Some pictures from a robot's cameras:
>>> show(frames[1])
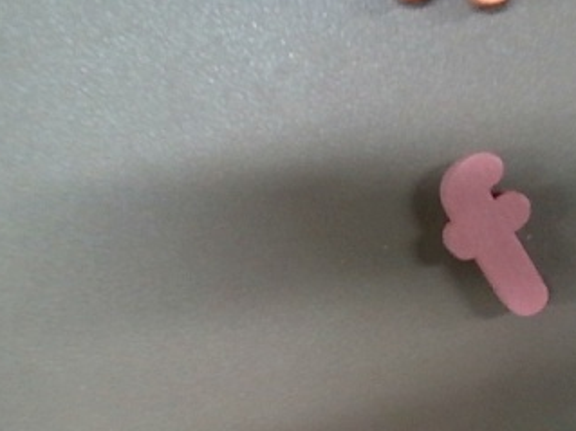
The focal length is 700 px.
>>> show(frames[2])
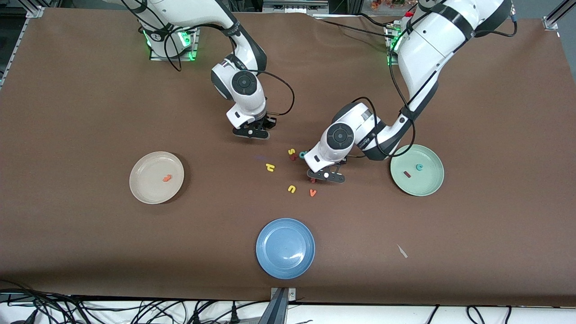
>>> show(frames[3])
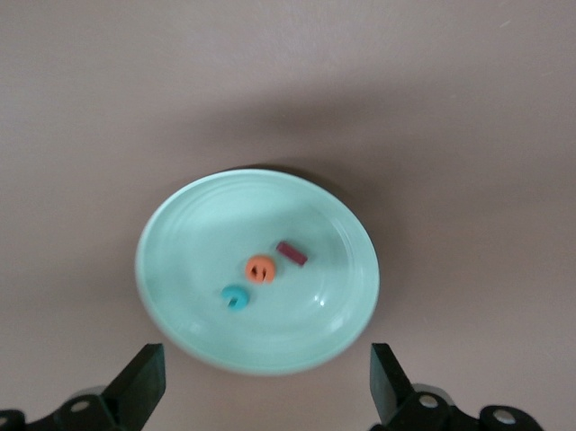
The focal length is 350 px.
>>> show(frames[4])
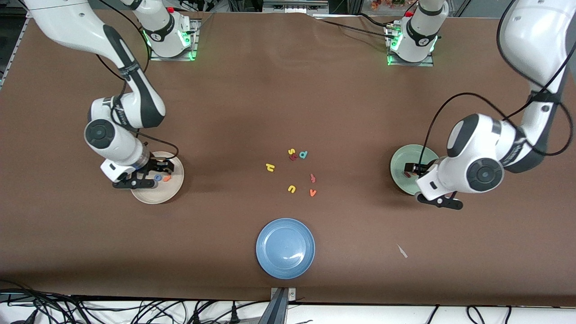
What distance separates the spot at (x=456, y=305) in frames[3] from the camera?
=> 321 mm.
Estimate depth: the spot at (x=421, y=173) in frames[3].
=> 271 mm.
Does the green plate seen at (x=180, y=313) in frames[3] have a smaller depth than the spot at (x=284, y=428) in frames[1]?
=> No.
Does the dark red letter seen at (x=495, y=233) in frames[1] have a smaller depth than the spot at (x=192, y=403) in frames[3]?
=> Yes.
